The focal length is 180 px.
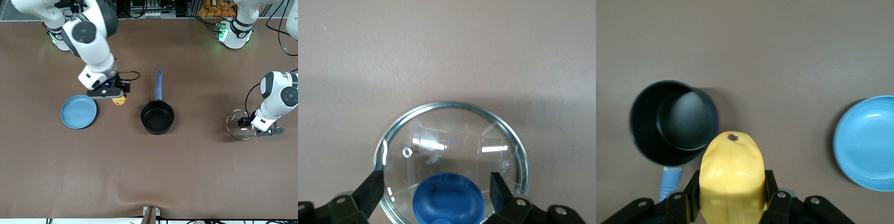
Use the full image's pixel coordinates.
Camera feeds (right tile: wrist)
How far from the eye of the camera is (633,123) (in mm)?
357

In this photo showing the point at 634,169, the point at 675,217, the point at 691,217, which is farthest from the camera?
the point at 634,169

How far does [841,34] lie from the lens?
1.259ft

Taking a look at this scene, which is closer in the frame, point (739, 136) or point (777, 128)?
point (739, 136)

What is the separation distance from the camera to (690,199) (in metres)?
0.12

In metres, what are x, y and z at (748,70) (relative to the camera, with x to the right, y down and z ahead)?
(0.007, -0.096, 0.410)

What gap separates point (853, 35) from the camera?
38.1 centimetres

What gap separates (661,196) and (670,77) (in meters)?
0.26

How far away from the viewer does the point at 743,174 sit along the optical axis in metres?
0.12

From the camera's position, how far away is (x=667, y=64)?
430mm

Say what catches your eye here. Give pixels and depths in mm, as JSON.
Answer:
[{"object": "potato", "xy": [731, 177], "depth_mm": 117}, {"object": "empty pot", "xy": [672, 123], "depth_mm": 429}]

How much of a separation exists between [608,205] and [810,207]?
571 millimetres

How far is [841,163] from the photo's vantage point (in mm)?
378

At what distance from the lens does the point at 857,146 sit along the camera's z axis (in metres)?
0.39

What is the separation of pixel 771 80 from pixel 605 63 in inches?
16.31

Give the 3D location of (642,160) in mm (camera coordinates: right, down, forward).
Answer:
(-260, 121, 450)

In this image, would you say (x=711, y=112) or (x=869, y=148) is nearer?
(x=711, y=112)

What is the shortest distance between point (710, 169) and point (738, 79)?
312 millimetres
